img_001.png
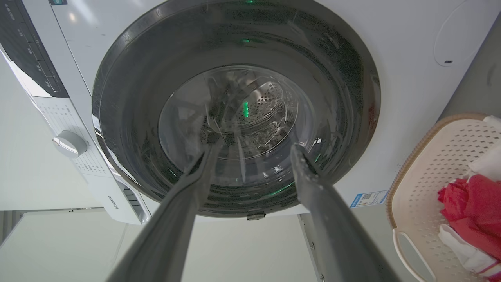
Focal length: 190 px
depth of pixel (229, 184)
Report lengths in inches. 19.0
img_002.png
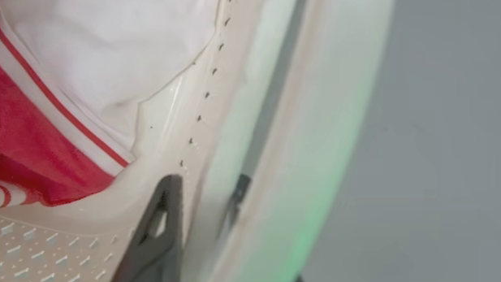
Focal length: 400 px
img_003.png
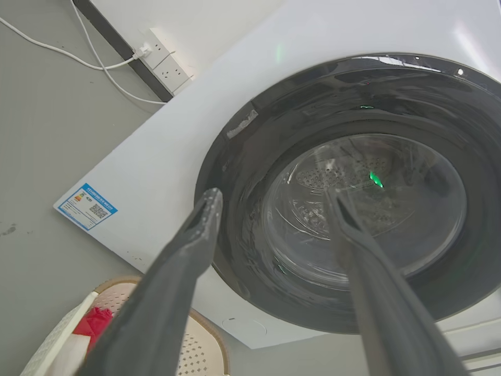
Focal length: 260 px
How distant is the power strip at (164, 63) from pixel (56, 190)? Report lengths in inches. 23.2
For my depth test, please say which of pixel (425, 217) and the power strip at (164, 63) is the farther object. power strip at (164, 63)
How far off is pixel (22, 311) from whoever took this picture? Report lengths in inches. 16.9
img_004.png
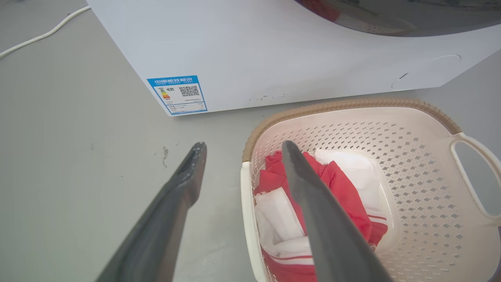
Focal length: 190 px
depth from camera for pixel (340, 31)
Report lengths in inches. 9.0
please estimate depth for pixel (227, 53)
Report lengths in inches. 9.4
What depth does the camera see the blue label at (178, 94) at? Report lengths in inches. 12.2
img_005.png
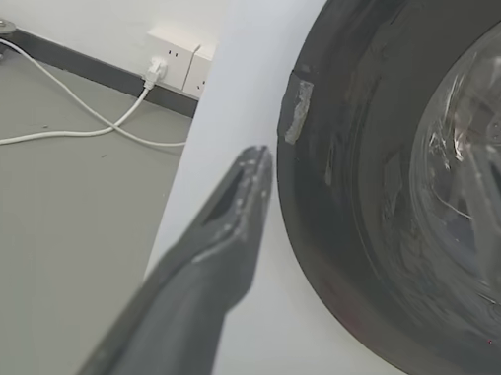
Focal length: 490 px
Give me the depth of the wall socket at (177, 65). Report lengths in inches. 42.3
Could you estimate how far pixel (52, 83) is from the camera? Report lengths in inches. 43.9
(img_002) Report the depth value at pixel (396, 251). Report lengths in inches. 9.7
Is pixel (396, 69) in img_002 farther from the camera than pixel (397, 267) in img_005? nope
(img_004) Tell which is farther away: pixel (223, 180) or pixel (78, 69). pixel (78, 69)
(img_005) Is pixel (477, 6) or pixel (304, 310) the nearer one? pixel (477, 6)
